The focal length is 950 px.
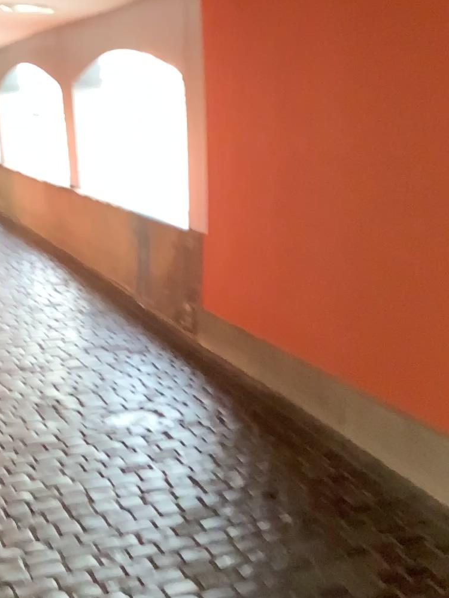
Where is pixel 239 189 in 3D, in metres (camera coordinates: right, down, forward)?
(0.08, -0.54, 4.86)

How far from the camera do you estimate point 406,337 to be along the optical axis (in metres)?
3.54

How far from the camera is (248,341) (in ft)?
16.1

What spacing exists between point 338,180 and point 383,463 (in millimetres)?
1158

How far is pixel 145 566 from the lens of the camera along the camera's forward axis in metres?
2.90

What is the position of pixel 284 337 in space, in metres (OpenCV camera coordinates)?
(0.29, 0.18, 4.54)

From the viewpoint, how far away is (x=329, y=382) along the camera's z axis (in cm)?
412

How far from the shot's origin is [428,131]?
3307 mm

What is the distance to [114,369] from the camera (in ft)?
16.4

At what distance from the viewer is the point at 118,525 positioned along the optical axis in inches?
125

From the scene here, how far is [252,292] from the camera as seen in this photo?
4.83 m

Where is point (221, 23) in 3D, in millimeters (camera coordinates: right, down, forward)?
(-10, -1329, 4798)

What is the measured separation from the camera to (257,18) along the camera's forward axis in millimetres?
4483
